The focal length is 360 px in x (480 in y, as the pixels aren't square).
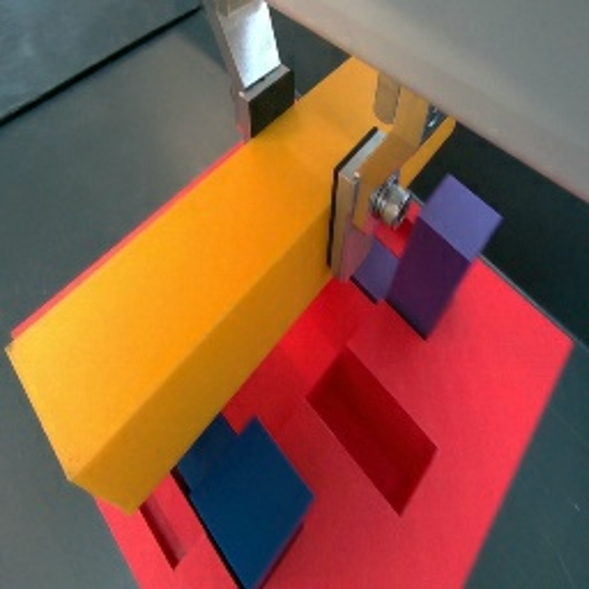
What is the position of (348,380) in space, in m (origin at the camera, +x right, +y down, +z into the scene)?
(0.037, 0.040, 0.220)

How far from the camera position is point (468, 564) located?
16.1 cm

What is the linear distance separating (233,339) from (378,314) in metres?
0.128

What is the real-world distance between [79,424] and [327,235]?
0.086m

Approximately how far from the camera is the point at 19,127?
1.120ft

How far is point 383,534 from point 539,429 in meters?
0.153

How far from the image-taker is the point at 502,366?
202mm

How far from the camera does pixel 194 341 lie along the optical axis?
9.3cm

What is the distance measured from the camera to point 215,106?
1.197 feet

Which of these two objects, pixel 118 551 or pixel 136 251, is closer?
pixel 136 251

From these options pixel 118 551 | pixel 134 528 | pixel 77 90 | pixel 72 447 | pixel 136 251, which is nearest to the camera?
pixel 72 447

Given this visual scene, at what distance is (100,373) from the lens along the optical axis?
0.290 ft

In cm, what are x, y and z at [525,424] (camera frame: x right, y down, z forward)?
(12.6, 5.2, 18.8)

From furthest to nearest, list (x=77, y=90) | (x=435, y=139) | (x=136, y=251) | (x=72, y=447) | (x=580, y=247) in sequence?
1. (x=77, y=90)
2. (x=580, y=247)
3. (x=435, y=139)
4. (x=136, y=251)
5. (x=72, y=447)

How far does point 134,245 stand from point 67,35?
36.3 cm

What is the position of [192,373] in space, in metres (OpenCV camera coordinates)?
(-0.026, 0.016, 0.097)

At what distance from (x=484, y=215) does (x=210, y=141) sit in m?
0.255

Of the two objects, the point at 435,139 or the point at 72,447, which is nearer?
the point at 72,447

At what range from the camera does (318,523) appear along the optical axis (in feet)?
0.543

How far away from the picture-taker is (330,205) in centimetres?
11.7

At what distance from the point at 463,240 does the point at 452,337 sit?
0.192 ft

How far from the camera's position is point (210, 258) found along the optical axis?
10.5 centimetres

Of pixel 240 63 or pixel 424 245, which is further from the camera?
pixel 424 245
